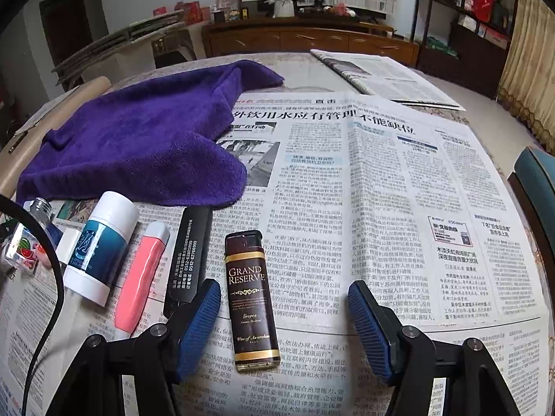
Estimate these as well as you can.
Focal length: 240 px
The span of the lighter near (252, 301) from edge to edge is 0.9 in.
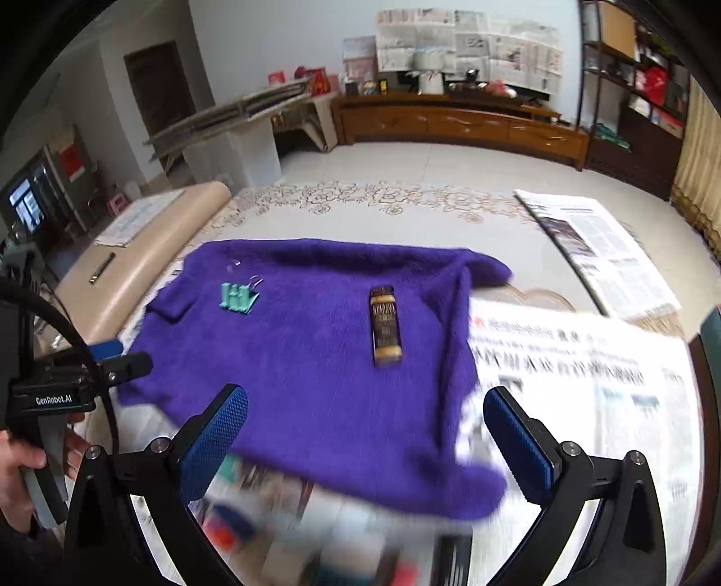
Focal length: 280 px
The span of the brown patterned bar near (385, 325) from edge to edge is 0.9 in.
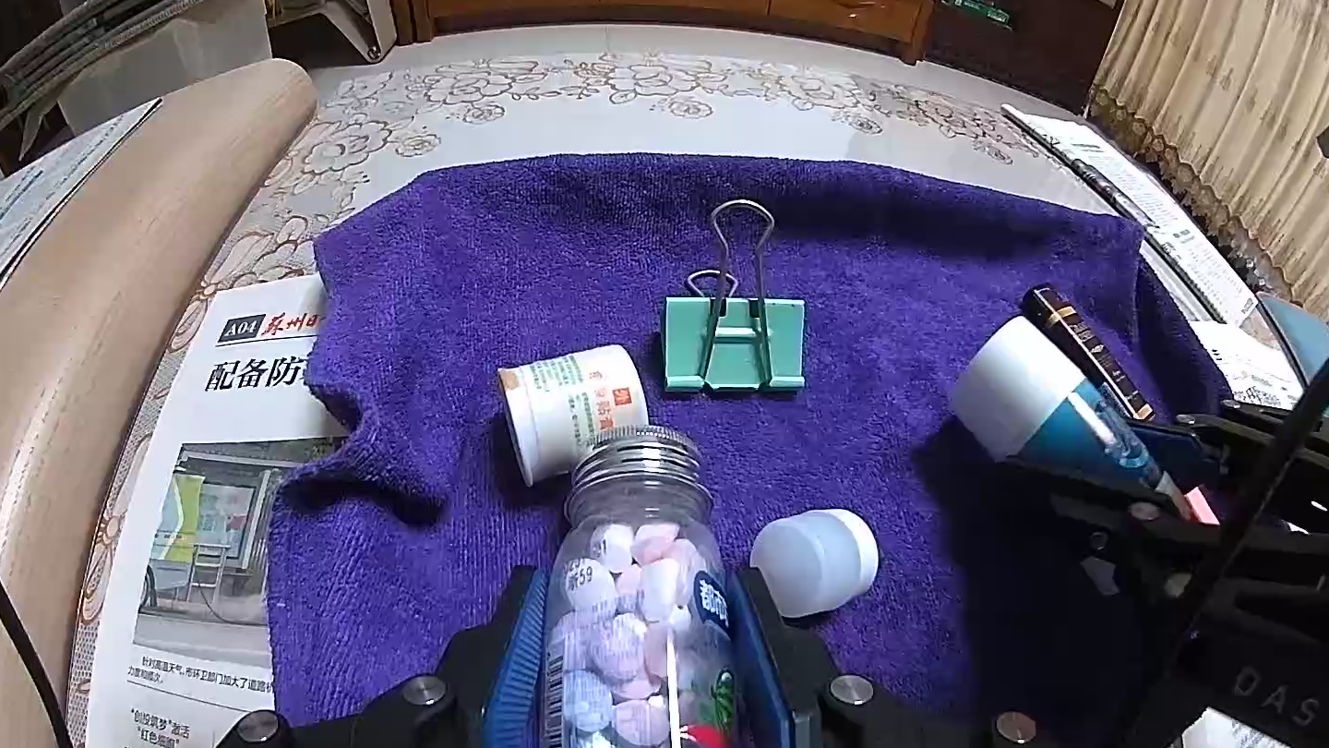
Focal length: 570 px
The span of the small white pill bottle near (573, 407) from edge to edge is 1.2 in.
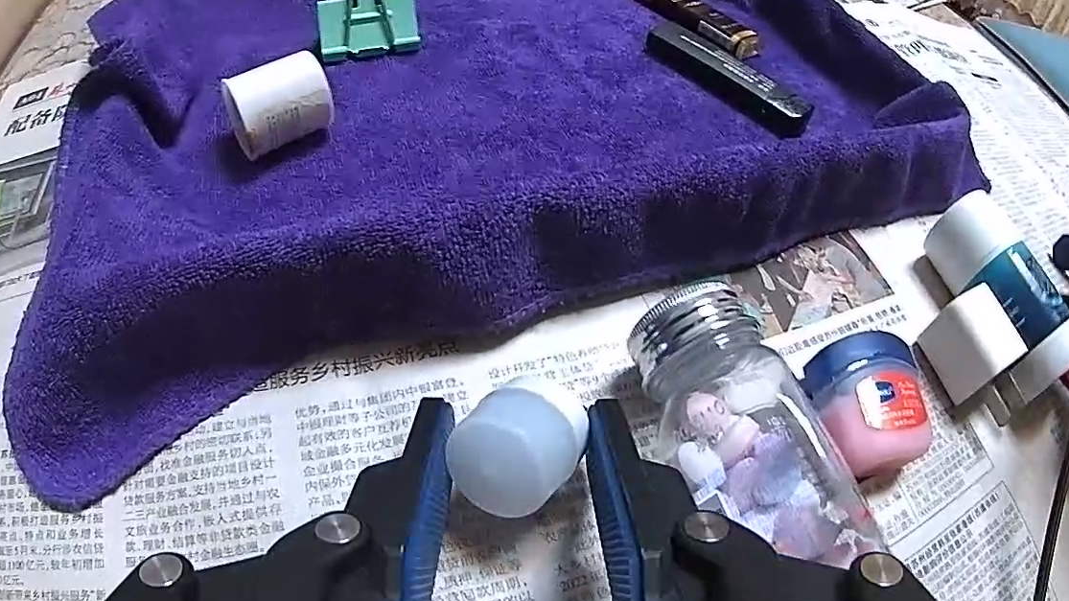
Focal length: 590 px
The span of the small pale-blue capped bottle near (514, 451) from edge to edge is 1.1 in.
